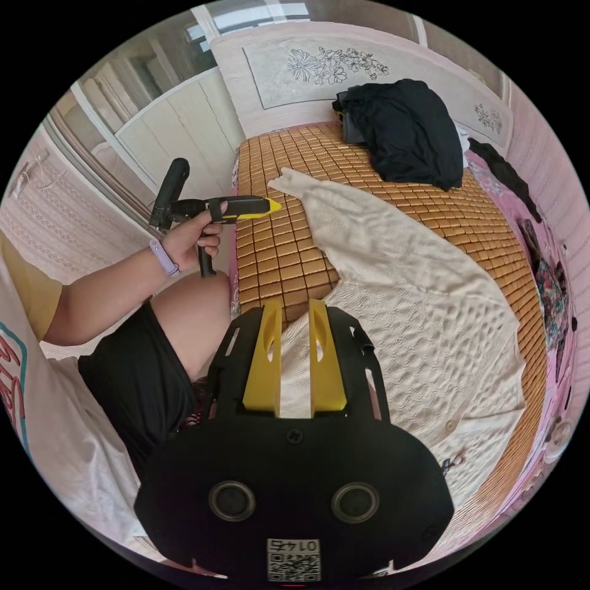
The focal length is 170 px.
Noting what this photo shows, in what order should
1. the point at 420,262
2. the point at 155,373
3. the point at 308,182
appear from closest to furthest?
the point at 155,373
the point at 420,262
the point at 308,182

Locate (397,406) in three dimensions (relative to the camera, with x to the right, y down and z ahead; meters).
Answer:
(0.160, 0.169, 0.215)

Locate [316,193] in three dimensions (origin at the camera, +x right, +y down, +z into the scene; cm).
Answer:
(4.7, -25.2, 36.4)

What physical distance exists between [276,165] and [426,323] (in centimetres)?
56.4

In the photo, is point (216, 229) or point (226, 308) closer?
point (216, 229)

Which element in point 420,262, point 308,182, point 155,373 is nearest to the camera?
point 155,373

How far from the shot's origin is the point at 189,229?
8.20 inches

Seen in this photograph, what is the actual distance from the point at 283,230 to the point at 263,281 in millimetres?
119

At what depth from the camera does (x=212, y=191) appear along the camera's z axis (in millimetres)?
1027

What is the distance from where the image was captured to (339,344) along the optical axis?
82 millimetres

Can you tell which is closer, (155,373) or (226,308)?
(155,373)

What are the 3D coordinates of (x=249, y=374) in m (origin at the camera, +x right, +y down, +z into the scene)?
(-0.020, 0.032, 0.069)

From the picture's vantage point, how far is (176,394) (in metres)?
0.230

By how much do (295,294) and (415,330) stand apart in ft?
0.713

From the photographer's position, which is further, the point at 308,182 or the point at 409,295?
the point at 308,182

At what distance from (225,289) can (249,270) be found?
6.6 centimetres

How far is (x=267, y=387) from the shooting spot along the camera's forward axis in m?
0.064

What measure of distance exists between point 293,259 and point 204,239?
161 mm

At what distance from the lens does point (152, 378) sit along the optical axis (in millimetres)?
209

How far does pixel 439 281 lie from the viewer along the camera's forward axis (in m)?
0.266

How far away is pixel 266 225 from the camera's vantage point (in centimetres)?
35.6

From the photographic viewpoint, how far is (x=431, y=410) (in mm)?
199

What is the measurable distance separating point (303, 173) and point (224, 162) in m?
0.791
